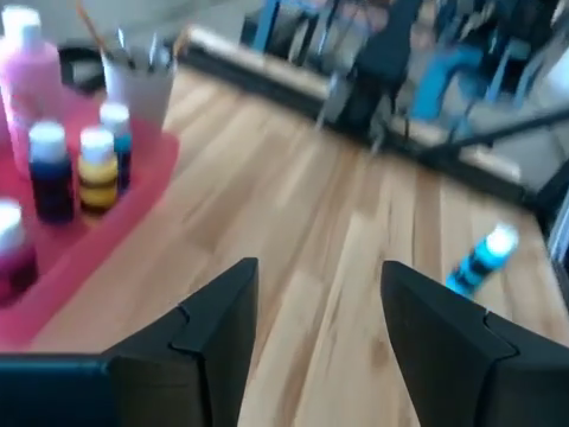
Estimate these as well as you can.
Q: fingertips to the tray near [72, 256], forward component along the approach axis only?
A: 16.8 cm forward.
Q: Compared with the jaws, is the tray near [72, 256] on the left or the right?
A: Should be left.
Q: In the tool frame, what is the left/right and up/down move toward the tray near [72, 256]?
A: Move 17.5 cm left and 7.4 cm down.
